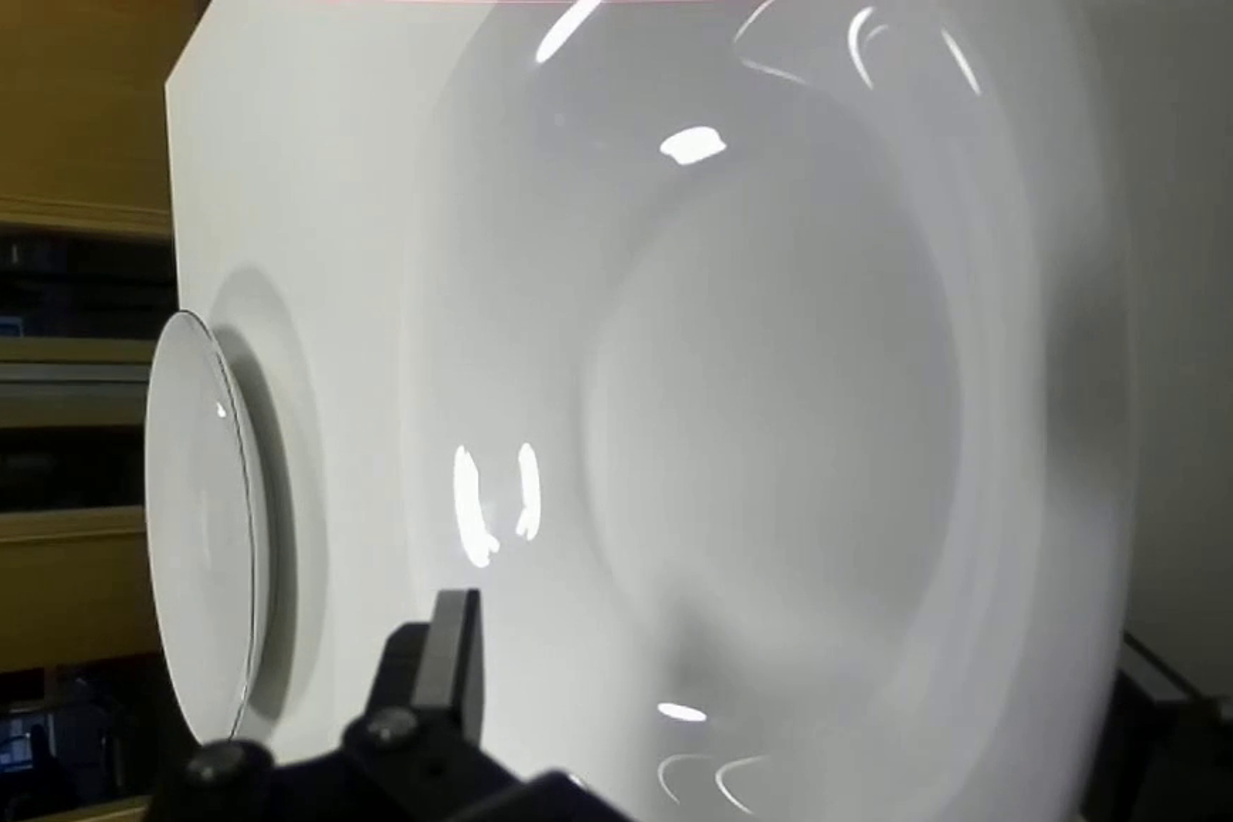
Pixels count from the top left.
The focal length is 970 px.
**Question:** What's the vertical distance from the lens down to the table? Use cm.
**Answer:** ~15.9 centimetres

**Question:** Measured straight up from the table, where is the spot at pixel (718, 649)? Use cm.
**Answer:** ~0.0 centimetres

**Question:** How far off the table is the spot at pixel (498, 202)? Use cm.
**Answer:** ~2.9 centimetres

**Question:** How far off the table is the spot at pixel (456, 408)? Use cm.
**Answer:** ~2.9 centimetres

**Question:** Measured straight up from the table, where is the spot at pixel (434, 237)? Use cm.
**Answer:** ~3.7 centimetres

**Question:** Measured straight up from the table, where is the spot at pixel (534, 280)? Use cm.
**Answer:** ~1.9 centimetres

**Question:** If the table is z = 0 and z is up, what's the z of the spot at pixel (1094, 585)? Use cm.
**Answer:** ~2.4 centimetres

